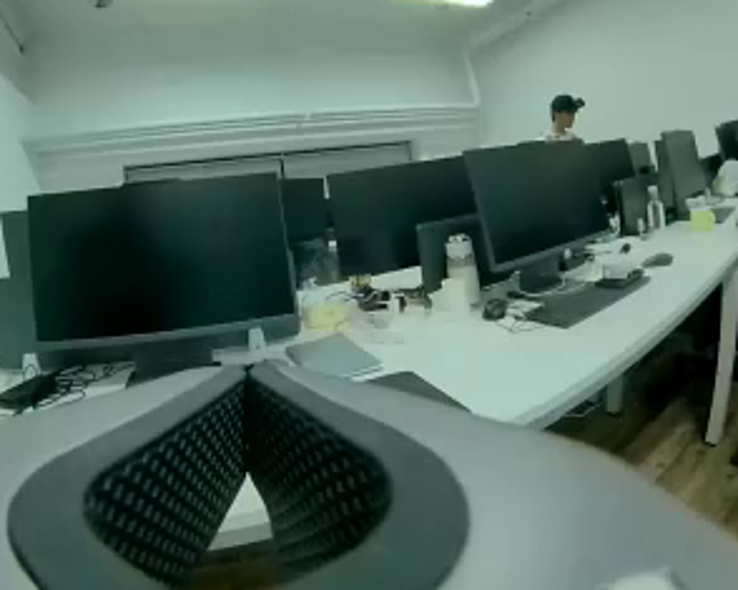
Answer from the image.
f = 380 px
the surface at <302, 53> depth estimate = 3.53 m
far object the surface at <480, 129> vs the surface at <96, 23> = the surface at <480, 129>
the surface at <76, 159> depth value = 2.75 m
